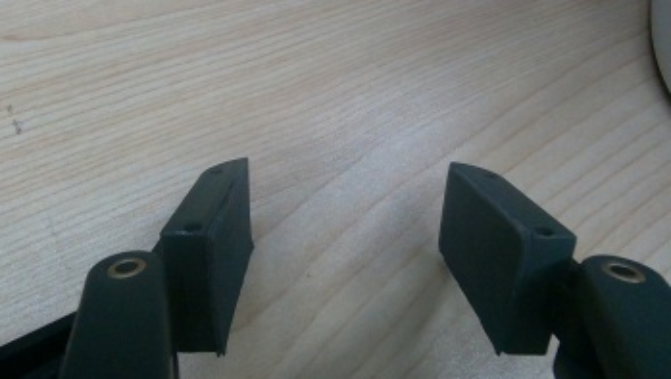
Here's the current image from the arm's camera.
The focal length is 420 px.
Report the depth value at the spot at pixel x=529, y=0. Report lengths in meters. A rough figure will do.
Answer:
0.17 metres
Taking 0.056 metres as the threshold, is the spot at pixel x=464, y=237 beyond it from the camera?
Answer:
yes
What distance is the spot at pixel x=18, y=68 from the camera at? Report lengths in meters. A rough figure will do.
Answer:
0.13 metres
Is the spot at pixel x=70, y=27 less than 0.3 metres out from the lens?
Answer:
yes
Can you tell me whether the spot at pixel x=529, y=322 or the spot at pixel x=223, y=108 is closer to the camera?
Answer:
the spot at pixel x=529, y=322
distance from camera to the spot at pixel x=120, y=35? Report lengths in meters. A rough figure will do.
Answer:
0.14 metres
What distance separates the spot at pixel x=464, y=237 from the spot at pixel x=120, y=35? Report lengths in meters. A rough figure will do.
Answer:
0.13 metres
